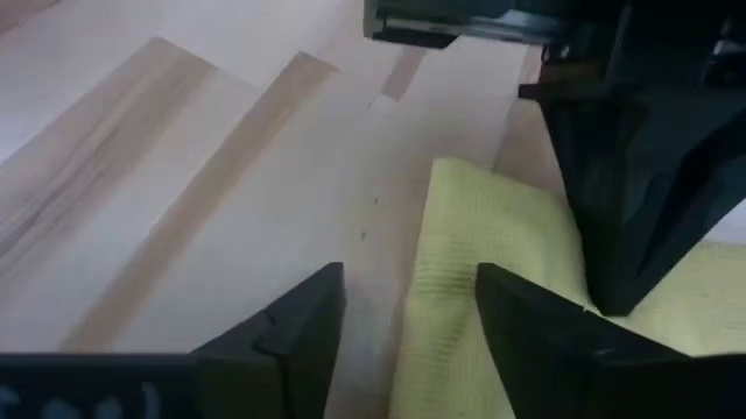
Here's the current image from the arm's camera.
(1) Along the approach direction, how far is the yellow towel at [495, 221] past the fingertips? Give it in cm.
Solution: 1.6 cm
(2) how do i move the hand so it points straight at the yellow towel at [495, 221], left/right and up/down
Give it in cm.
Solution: right: 2.8 cm / up: 1.1 cm
